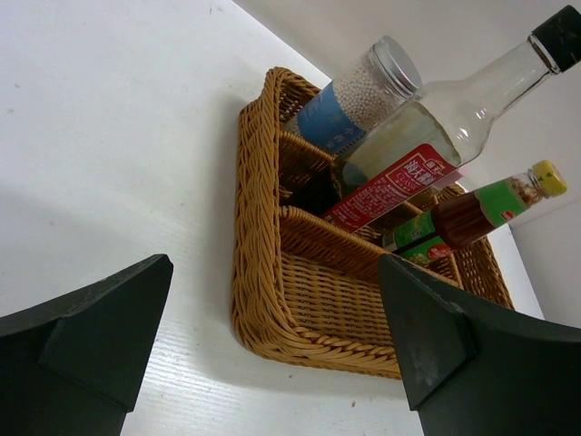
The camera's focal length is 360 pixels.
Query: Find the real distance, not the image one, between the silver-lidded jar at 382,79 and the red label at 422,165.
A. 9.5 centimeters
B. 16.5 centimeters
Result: A.
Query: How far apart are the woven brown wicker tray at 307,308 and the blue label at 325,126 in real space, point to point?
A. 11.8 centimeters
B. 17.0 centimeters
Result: B.
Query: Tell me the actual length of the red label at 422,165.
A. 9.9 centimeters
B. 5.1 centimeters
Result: A.
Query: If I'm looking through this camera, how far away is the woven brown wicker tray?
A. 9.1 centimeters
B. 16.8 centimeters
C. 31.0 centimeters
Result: C.
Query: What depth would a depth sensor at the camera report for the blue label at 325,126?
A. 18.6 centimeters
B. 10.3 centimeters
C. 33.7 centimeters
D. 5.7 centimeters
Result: C.
